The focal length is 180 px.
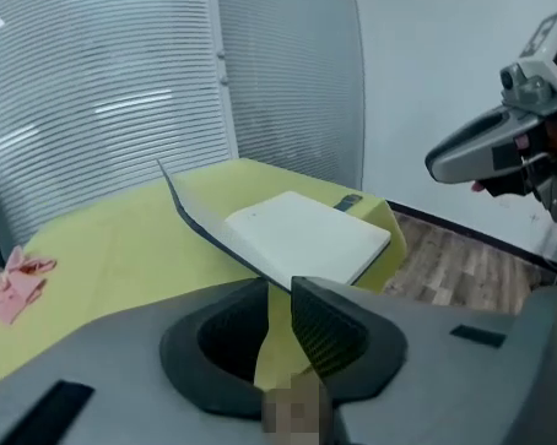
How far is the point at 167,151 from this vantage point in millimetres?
554

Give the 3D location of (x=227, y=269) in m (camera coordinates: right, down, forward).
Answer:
(-0.059, 0.056, 0.216)

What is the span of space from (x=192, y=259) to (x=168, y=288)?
5.1 cm

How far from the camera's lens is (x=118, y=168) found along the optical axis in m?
0.48

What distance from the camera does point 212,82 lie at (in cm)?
53.8

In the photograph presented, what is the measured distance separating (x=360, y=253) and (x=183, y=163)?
646 millimetres

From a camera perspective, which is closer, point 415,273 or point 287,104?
point 287,104

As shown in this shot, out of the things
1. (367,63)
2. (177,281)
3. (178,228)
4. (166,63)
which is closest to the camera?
(177,281)

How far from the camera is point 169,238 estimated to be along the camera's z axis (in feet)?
0.91

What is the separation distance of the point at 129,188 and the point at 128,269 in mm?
467

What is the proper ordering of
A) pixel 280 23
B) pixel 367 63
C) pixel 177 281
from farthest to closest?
pixel 367 63, pixel 280 23, pixel 177 281

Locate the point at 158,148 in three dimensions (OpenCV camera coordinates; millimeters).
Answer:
(-413, -238, 533)

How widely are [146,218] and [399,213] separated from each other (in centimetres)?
177.6

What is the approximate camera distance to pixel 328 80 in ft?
2.78

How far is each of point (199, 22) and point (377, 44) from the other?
3.941 ft

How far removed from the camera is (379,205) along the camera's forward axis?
12.22 inches

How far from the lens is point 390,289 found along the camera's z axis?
3.076 feet

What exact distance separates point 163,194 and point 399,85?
59.04 inches

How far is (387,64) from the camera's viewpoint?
2.865 feet

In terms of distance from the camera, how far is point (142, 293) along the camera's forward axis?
185 mm

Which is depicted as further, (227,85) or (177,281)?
(227,85)

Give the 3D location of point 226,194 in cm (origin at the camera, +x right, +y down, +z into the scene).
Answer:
(-11.8, -6.2, 40.7)

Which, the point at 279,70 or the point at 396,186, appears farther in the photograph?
the point at 396,186
